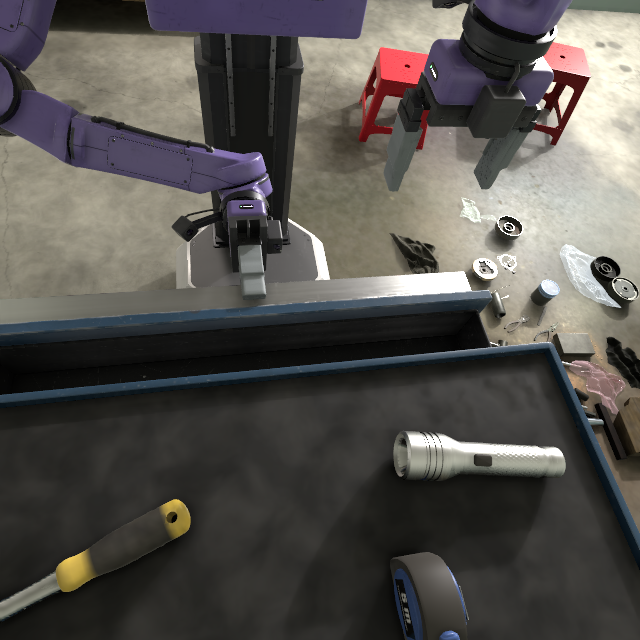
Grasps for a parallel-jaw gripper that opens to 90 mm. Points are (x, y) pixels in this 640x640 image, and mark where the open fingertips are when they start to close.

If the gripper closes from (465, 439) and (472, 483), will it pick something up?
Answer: Yes

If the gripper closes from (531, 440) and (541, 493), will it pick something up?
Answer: No

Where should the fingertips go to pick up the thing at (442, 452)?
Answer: [[471, 435], [480, 489]]

